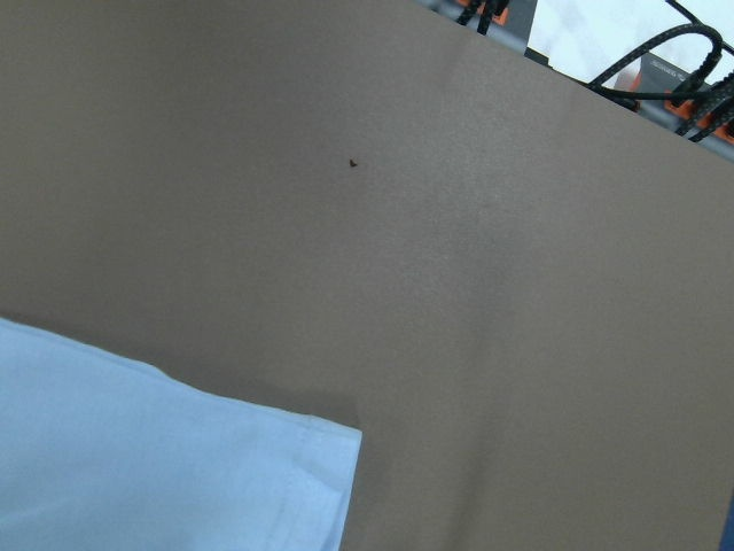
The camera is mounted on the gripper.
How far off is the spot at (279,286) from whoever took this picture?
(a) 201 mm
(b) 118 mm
a
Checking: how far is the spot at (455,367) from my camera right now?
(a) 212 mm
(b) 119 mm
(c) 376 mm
a
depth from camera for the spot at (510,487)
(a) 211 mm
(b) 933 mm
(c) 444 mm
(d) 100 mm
a
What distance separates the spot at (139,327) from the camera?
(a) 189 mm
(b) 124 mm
a
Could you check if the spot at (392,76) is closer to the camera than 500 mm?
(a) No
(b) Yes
b
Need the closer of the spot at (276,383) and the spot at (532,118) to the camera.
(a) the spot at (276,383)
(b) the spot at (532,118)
a
